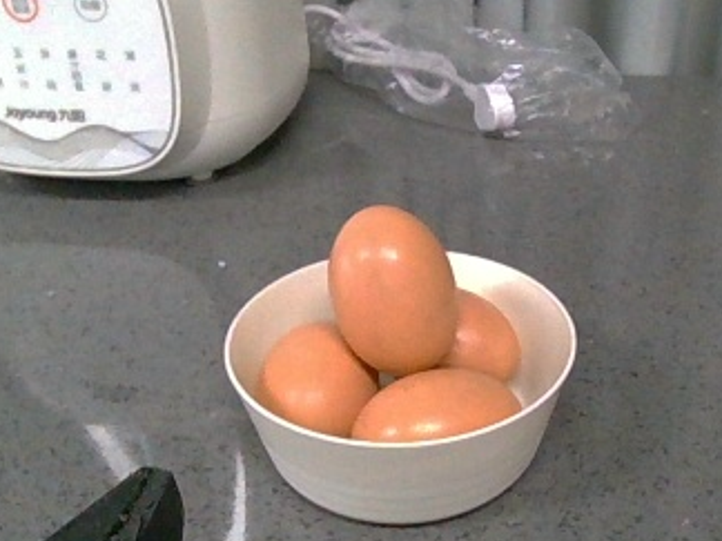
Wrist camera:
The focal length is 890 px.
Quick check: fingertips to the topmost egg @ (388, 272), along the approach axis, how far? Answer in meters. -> 0.178
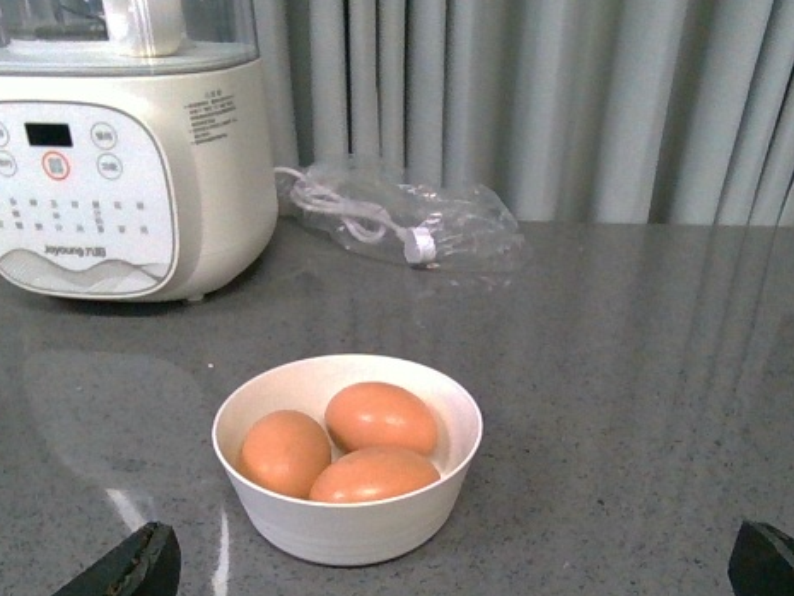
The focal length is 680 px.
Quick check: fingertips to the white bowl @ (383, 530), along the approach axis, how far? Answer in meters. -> 0.130
